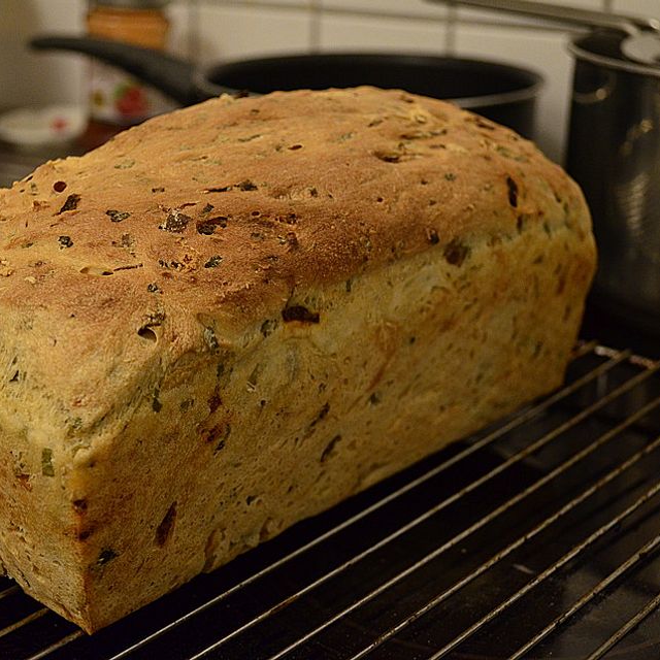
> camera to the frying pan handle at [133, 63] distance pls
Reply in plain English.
It's about 1.381 m away.
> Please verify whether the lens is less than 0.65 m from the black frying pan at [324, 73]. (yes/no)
no
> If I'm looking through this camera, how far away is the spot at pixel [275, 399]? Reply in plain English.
Maybe 0.946 m.
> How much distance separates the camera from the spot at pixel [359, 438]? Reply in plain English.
The spot at pixel [359, 438] sits about 1.007 m away.
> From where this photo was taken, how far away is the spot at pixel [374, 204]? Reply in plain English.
0.979 m or so.
